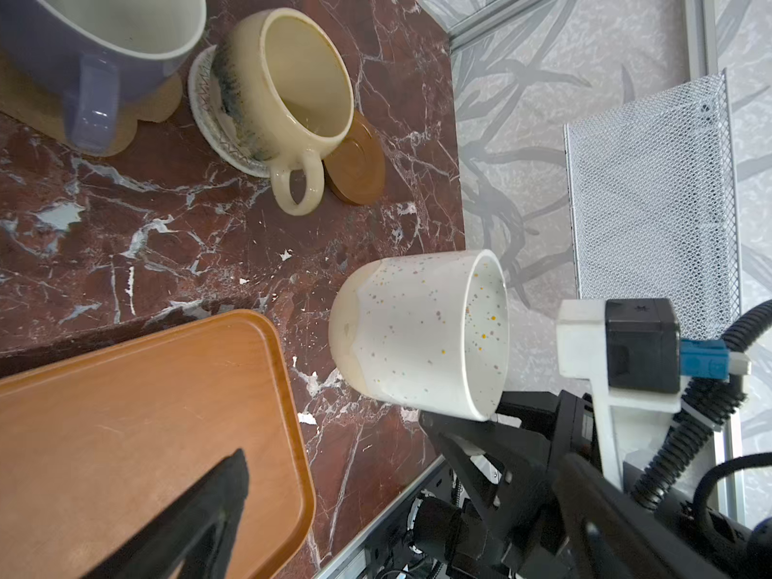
> In this image, how far are the gripper's fingertips from the orange-brown tray at pixel column 76, row 445?
a. 21 inches
b. 31 inches
c. 14 inches
d. 9 inches
d. 9 inches
> gripper axis vs the speckled white cup at pixel column 420, row 312: inside 1 inch?
a. No
b. Yes
b. Yes
> Per the end effector's camera, does it need to go up or down to point at the tan-yellow cup at pixel column 308, row 89?
a. down
b. up
b. up
> vertical offset of the lavender cup at pixel column 102, row 51 from the tool axis in the gripper's own frame?
a. up 4 inches
b. down 4 inches
a. up 4 inches
> What lateral offset separates the tan-yellow cup at pixel column 308, row 89 from the gripper's fingertips?
a. left 3 inches
b. right 3 inches
a. left 3 inches
